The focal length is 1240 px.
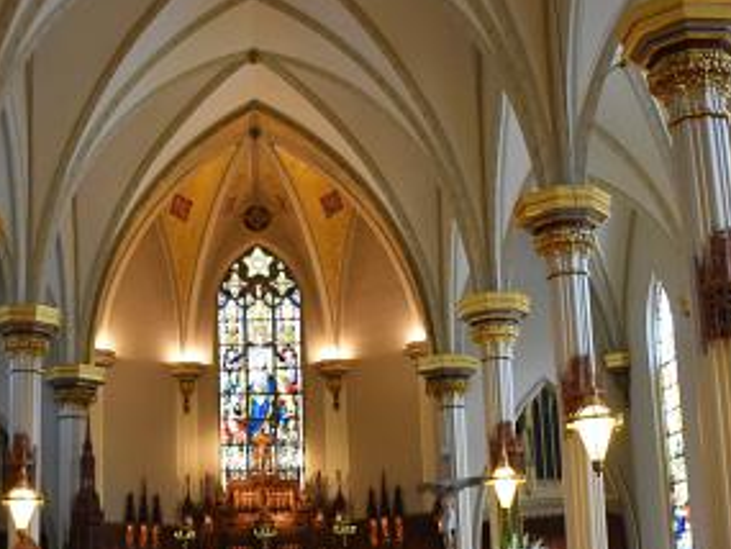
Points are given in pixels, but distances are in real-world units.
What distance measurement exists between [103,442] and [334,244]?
8.31 m

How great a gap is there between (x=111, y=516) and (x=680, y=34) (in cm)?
2258

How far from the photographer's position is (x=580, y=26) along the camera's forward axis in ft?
58.5

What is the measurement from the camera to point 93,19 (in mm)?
22440

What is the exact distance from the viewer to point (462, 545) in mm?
26089

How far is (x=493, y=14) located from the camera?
1824 cm

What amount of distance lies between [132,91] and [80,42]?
76.5 inches

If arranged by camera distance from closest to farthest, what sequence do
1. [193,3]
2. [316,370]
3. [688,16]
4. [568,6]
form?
1. [688,16]
2. [568,6]
3. [193,3]
4. [316,370]

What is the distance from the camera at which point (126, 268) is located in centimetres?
3335

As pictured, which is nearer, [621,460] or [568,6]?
[568,6]

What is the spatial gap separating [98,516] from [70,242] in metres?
6.61

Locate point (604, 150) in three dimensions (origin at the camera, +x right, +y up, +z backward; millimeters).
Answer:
(4775, 2481, -25687)

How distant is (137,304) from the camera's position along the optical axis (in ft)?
110

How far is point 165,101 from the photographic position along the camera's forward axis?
27638 mm

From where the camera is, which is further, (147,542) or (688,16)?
(147,542)

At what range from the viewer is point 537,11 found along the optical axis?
1803cm

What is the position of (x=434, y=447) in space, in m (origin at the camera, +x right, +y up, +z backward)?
(1.74, -4.38, -31.30)

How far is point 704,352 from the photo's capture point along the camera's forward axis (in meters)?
12.0

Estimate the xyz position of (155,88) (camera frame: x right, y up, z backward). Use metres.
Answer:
(-4.32, 3.81, -25.49)

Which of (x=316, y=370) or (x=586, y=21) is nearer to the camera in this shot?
(x=586, y=21)

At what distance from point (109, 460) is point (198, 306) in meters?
5.05

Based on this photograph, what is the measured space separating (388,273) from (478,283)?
1087 cm

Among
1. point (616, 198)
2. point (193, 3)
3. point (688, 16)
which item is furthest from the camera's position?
point (616, 198)
